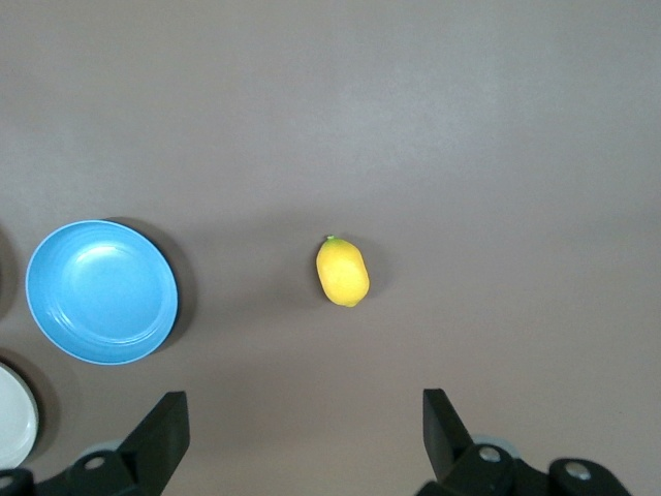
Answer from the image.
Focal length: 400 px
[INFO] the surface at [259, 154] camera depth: 50.8 centimeters
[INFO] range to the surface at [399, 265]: 53.3 centimeters
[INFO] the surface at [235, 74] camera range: 49.0 centimeters
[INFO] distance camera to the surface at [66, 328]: 53.5 centimeters
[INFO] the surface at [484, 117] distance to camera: 49.7 centimeters
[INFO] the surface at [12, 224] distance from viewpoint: 52.5 centimeters
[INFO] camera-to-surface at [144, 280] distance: 53.1 centimeters
